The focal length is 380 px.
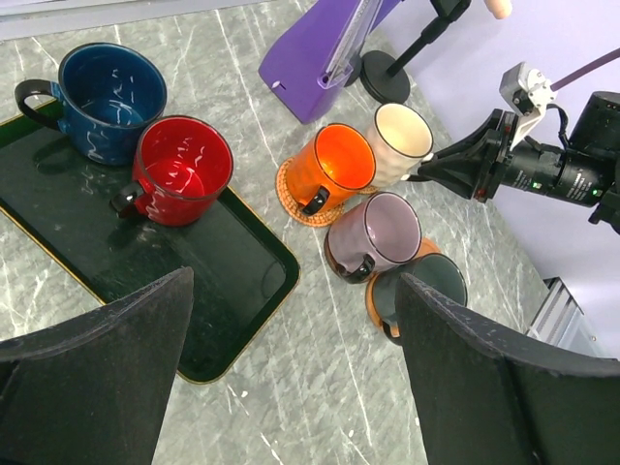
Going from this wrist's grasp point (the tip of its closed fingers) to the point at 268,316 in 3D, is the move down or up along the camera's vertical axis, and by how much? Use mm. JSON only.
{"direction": "down", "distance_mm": 72}

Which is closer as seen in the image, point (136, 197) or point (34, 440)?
point (34, 440)

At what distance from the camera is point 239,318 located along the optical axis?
41.9cm

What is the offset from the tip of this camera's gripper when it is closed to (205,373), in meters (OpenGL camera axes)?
(-0.099, -0.123, -0.234)

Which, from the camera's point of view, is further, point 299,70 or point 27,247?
point 299,70

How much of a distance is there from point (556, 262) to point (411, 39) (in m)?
0.528

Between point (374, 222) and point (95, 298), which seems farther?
point (374, 222)

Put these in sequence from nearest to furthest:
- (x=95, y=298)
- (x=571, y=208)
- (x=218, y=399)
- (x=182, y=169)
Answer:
(x=95, y=298) < (x=218, y=399) < (x=182, y=169) < (x=571, y=208)

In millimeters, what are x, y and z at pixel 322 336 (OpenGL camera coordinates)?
(16, -125, -466)

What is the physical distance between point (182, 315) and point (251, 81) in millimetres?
467

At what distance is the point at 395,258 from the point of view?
459 millimetres

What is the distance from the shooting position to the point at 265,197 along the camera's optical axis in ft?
1.599

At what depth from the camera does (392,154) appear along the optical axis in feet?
1.586

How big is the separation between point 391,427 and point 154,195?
1.292 ft

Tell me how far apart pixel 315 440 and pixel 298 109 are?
425 mm

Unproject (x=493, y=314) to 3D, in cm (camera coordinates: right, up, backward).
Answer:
(31.1, -13.4, -63.4)

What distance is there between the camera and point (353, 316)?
0.497 meters

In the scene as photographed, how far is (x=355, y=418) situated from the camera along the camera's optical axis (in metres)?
0.454

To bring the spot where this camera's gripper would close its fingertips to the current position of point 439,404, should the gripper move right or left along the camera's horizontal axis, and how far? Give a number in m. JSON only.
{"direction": "right", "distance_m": 0.040}

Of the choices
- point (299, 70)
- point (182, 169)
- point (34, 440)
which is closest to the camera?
point (34, 440)

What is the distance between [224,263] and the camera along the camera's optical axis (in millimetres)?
430

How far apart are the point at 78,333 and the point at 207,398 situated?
0.334 m

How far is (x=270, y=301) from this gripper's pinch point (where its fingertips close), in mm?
300

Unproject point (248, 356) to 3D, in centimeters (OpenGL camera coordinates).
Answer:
(-6.6, -13.4, -41.5)

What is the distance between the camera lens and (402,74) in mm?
690

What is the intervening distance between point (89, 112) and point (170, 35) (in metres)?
0.171

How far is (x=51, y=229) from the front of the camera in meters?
0.359
